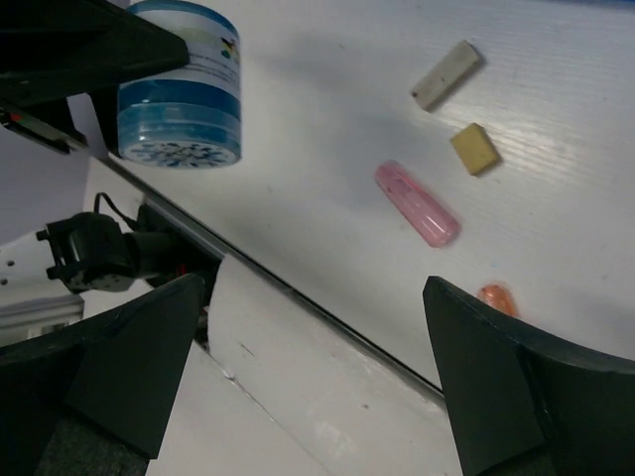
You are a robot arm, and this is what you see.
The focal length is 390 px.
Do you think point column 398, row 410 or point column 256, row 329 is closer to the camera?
point column 398, row 410
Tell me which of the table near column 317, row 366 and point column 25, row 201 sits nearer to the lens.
the table near column 317, row 366
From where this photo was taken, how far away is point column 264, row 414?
roughly 45.5 cm
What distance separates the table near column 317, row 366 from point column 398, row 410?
roughly 9.2 cm
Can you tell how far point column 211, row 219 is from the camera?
roughly 49.8 cm
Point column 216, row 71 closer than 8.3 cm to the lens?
nope
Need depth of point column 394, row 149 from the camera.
roughly 33.3 cm
